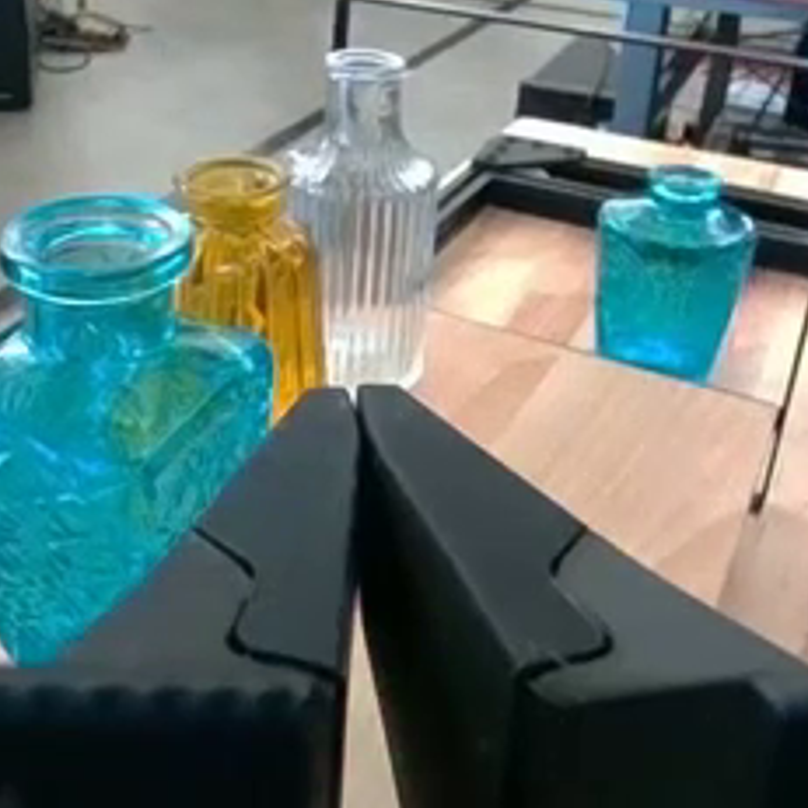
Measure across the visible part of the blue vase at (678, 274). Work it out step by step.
Real span ≈ 6.4 cm
Edge pixels: (599, 274), (746, 274)
Span in pixels = 746 - 599 = 147 px
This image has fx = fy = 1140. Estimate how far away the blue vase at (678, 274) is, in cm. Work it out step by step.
Depth = focal length · real span / span in pixels = 1140 · 6.4 / 147 = 49.6 cm
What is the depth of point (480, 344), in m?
0.476
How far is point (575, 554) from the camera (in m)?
0.071
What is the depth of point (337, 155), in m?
0.409
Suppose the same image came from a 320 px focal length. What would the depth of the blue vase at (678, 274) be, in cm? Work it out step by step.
Depth = focal length · real span / span in pixels = 320 · 6.4 / 147 = 13.9 cm
